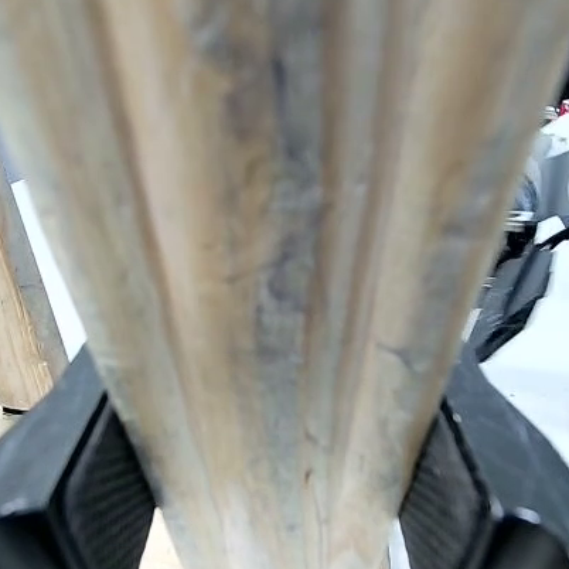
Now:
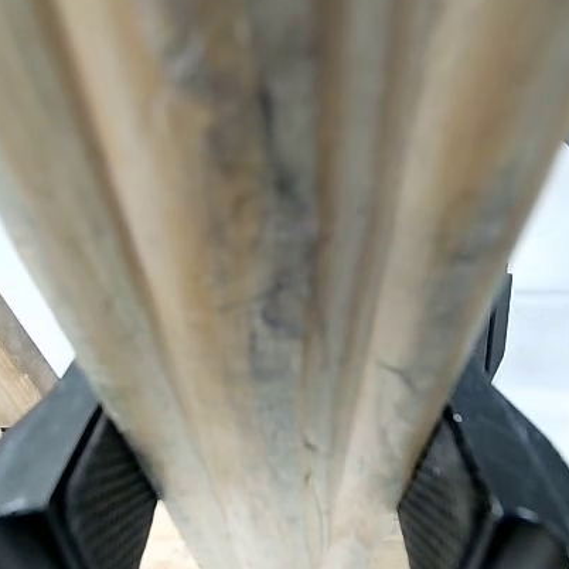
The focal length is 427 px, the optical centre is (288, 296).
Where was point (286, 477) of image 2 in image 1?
moved
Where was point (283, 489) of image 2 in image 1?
moved
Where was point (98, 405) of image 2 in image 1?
on the gripper
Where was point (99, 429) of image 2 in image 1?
on the gripper
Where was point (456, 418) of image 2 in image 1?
on the gripper
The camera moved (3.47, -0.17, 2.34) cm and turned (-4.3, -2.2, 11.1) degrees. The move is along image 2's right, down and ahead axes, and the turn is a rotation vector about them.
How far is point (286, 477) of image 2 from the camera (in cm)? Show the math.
In image 1: it moved, so can't triangulate
Depth ≈ 6.5 cm
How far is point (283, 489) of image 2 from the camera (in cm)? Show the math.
In image 1: it moved, so can't triangulate
Depth ≈ 6.7 cm
